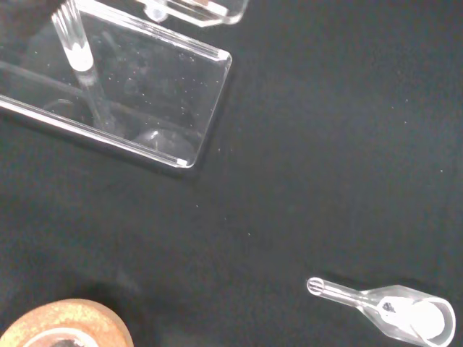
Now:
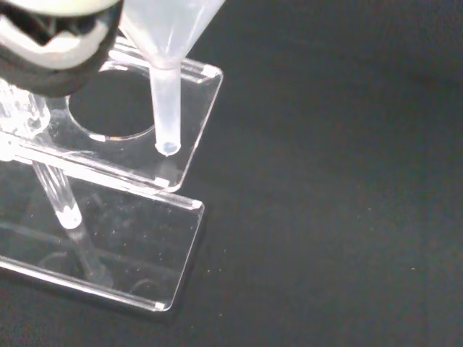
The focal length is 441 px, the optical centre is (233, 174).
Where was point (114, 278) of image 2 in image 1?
[130, 130]
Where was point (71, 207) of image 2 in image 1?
[81, 45]
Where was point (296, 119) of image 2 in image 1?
out of view
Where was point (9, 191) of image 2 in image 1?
[8, 21]
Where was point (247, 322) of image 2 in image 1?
[271, 187]
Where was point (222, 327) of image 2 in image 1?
[245, 190]
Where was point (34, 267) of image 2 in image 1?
[41, 110]
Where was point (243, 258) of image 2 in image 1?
[272, 121]
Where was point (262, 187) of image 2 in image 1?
[301, 41]
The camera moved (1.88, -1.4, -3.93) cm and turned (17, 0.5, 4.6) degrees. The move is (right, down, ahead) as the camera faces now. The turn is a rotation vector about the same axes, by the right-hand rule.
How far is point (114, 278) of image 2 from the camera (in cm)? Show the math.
Same point in image 1: (130, 130)
Lens distortion: small
Corrected for the turn = (130, 130) rotated by (-17, -0.5, -4.6) degrees = (126, 271)
Shift in x = 126 - 114 = 12 px
Pixels from centre = 126 - 233 = -107 px
Depth = (focal length * move right - pixels from centre * move ahead) / shift = (441 * 1.88 - (-107) * (-3.93)) / 12 = (829.08 - 420.51) / 12 = 408.57 / 12 = 34.0 cm
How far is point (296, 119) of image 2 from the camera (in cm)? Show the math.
Same point in image 1: out of view, so can't triangulate
Depth by eye: about 45.1 cm
